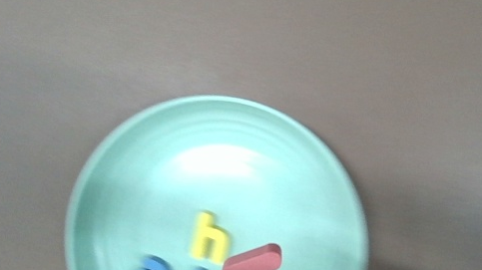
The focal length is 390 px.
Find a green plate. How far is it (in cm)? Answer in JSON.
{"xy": [227, 156], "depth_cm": 27.2}
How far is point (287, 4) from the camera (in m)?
0.270
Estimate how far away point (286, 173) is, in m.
0.267
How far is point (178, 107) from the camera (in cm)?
25.4
